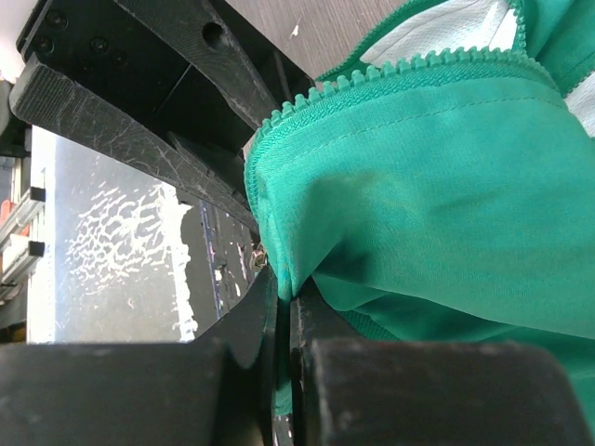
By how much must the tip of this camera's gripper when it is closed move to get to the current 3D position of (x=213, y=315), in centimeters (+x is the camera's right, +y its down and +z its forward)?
(-8.1, 7.5, 25.9)

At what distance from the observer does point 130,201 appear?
0.554 metres

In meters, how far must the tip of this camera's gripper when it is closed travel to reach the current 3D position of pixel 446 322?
0.066

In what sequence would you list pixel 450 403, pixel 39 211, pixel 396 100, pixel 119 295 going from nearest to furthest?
1. pixel 450 403
2. pixel 396 100
3. pixel 119 295
4. pixel 39 211

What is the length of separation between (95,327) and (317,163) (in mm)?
572

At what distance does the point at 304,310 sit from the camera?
0.099 meters

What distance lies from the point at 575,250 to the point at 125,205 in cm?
55.3

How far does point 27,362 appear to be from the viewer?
0.107ft

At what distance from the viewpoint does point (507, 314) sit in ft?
0.377

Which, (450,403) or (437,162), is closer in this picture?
(450,403)

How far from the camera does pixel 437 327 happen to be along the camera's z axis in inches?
6.19

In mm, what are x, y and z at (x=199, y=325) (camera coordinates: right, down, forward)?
(-103, 108, 419)

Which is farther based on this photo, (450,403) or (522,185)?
(522,185)

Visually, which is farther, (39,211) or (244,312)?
(39,211)

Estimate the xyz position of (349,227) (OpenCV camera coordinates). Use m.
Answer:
(0.014, 0.001, 0.108)

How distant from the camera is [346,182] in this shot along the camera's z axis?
0.323 ft

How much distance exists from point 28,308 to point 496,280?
0.852 metres

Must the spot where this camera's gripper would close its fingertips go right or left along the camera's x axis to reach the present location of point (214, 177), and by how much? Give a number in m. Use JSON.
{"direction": "left", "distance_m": 0.027}

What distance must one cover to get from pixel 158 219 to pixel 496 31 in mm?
420

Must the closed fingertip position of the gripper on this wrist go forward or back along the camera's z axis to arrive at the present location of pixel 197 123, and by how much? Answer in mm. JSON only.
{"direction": "forward", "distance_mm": 29}

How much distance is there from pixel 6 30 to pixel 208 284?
1.028 ft

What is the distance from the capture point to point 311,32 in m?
0.391

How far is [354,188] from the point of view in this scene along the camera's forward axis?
0.329 feet

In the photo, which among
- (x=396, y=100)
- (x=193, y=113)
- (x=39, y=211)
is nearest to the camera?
(x=396, y=100)

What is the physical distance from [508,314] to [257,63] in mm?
131

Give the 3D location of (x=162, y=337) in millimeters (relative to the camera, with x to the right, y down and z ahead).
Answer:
(-155, 132, 456)

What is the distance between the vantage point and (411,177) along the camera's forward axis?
0.099m
